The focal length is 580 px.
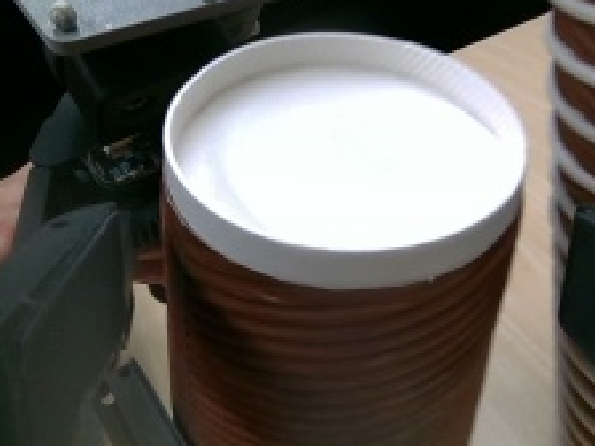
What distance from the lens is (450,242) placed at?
0.083 metres

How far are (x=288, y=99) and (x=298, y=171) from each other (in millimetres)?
19

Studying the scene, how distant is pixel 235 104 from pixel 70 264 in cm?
4.3

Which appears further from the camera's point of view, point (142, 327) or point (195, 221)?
point (142, 327)

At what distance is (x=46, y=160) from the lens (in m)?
0.169

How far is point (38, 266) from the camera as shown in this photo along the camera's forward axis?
0.246ft

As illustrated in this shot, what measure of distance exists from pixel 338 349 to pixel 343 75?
0.053m

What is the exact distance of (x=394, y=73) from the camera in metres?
0.113

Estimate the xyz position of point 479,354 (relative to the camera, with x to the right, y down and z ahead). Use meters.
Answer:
(0.032, 0.023, 0.105)

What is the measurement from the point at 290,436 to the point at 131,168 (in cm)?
9.8

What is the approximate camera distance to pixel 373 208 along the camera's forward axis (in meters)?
0.088

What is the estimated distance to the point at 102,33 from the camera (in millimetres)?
134

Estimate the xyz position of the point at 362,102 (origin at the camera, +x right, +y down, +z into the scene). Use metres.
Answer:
(0.012, -0.023, 0.107)

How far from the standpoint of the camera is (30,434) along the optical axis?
6.6 centimetres

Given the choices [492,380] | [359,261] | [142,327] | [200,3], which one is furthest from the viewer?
[142,327]

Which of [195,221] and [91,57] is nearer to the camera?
[195,221]

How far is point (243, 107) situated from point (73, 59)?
0.067 meters

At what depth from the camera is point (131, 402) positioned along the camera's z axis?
0.135 meters

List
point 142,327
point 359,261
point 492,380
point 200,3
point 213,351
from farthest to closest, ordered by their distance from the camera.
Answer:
point 142,327, point 492,380, point 200,3, point 213,351, point 359,261

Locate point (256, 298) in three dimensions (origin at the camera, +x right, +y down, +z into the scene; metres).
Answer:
(-0.006, 0.011, 0.086)

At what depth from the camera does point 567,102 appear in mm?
138

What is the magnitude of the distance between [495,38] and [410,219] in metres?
0.545
